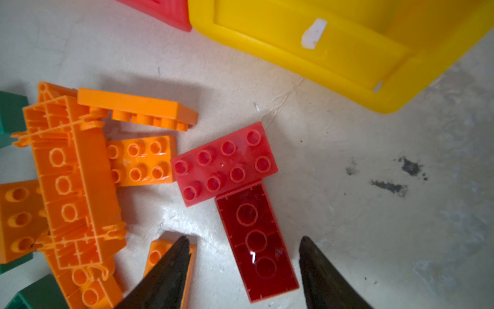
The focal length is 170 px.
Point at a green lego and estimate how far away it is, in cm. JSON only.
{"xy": [42, 295], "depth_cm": 13.0}
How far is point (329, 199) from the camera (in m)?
0.123
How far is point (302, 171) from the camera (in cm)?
12.4
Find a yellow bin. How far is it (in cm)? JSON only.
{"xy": [374, 48], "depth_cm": 7.7}
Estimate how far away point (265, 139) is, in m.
0.108
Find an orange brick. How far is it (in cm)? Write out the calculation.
Position in the image: (139, 157)
Opposite edges: (140, 138), (144, 184)
Span in the image = sqrt((144 - 140)^2 + (184 - 138)^2) = 46 px
Real span ≈ 3.2 cm
Distance = focal length * real span / span in the image = 170 * 3.2 / 46 = 11.8 cm
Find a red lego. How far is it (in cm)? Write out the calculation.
Position in the image: (244, 205)
Opposite edges: (232, 250), (280, 233)
Span in the image = sqrt((280 - 232)^2 + (250 - 233)^2) = 51 px
Real span ≈ 3.2 cm
Distance = focal length * real span / span in the image = 170 * 3.2 / 51 = 10.7 cm
